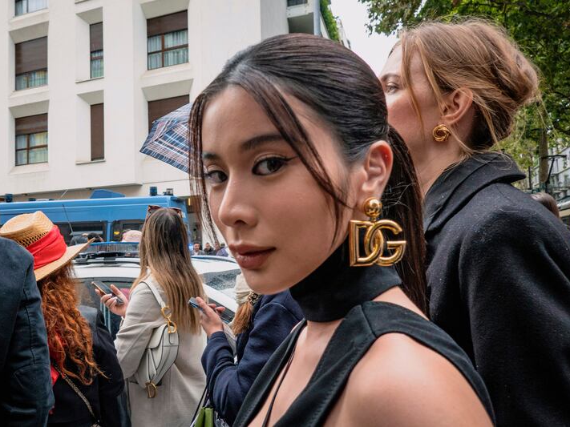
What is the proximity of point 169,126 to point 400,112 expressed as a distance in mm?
3313

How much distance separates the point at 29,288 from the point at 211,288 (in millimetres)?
2296

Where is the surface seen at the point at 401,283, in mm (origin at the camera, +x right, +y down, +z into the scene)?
(226, 137, 988)

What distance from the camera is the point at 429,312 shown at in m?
1.36

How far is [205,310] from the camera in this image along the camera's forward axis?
262 cm

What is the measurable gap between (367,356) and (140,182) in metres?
19.5

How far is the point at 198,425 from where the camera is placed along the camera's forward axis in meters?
2.37

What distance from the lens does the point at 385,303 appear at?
89cm

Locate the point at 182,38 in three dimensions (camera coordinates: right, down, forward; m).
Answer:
(-3.99, -6.82, 19.66)

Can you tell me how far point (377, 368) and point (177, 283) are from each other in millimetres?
2743

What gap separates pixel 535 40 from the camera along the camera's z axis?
10162mm

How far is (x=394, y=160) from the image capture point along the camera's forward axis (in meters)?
1.19

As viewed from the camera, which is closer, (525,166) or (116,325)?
(116,325)

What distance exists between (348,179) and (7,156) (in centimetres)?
2378

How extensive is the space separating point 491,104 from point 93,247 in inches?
302

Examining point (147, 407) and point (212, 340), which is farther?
point (147, 407)

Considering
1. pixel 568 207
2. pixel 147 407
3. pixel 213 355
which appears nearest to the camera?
pixel 213 355

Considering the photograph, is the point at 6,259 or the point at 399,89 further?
the point at 6,259

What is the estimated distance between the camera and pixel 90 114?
20576mm

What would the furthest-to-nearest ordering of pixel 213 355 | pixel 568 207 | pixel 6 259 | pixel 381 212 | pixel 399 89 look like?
1. pixel 568 207
2. pixel 213 355
3. pixel 6 259
4. pixel 399 89
5. pixel 381 212

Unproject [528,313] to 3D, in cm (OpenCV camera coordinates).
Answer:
(56, 23, 116)

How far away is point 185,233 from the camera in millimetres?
3587

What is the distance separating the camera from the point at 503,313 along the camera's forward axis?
1.17 m
